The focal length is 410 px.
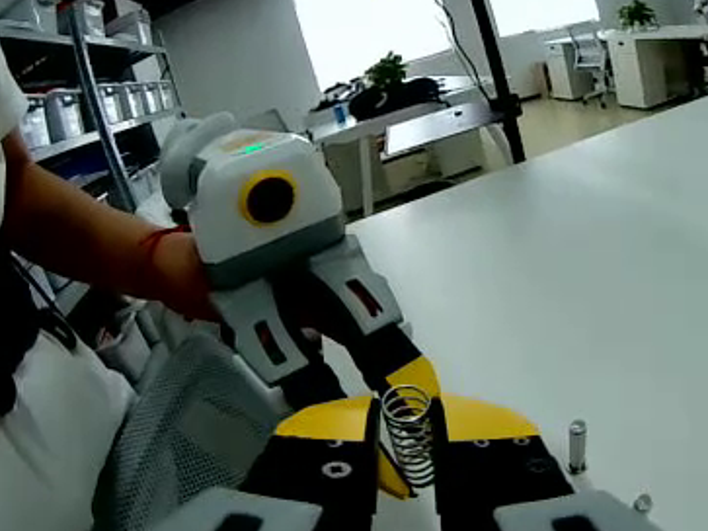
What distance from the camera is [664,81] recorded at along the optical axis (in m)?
2.792

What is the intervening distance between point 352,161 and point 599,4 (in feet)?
13.903

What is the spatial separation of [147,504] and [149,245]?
0.181 meters

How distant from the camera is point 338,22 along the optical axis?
397.0 cm

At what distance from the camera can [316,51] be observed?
4118 millimetres

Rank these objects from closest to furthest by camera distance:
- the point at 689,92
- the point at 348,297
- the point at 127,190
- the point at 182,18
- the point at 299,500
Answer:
1. the point at 299,500
2. the point at 348,297
3. the point at 127,190
4. the point at 689,92
5. the point at 182,18

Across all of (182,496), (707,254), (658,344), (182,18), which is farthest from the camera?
(182,18)

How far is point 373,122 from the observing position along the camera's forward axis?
2082 mm

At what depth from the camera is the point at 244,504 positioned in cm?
6.1

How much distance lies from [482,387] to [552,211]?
35.5cm

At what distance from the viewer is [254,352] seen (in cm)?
17.9

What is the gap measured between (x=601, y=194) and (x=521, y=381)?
0.402 metres

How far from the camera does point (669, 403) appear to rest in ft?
0.818

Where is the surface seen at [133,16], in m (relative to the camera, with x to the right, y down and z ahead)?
(-1.722, -1.737, 2.344)

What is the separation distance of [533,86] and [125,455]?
5.312 metres

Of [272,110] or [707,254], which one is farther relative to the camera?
[272,110]

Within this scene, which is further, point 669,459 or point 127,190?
point 127,190

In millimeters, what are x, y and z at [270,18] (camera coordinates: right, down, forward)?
(-1010, -2658, 3906)

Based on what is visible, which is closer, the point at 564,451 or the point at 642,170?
the point at 564,451

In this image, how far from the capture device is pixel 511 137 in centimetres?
97.6

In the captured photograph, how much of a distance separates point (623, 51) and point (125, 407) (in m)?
4.231

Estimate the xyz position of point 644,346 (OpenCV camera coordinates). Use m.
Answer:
(0.263, 0.086, 0.310)

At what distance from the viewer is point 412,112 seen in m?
2.043
